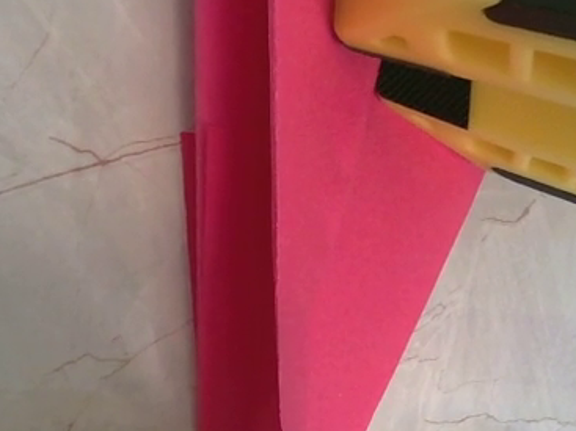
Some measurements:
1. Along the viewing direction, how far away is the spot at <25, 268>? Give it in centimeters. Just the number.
7.9
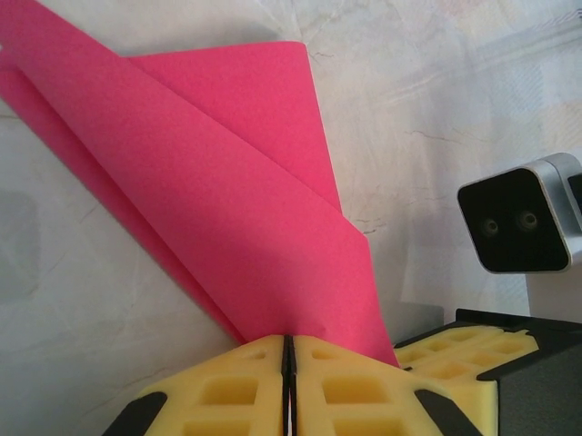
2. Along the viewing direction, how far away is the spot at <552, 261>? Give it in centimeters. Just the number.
13.1
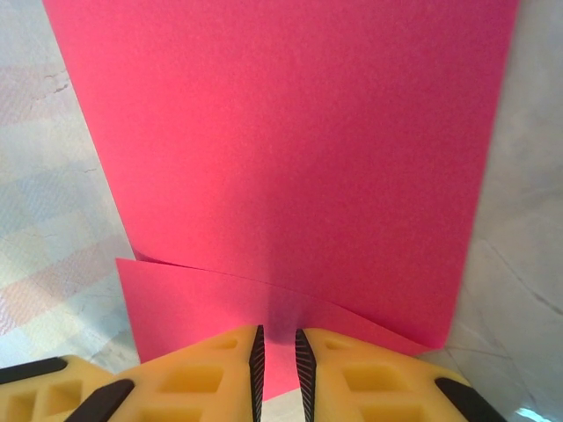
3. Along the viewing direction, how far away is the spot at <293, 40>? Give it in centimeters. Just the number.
6.0
